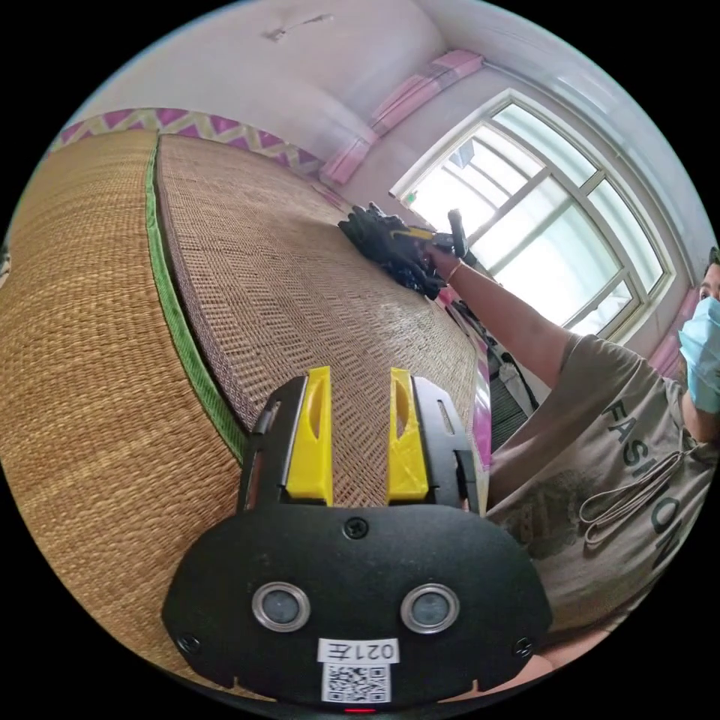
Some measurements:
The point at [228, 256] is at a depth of 0.31 meters.
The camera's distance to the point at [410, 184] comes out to 1.67 meters.
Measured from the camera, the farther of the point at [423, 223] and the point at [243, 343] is the point at [423, 223].
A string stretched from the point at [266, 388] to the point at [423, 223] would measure 2.26 meters.
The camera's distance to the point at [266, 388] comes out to 0.23 meters.
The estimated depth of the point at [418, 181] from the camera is 1.64 meters.
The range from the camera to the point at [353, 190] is 1.86 meters.
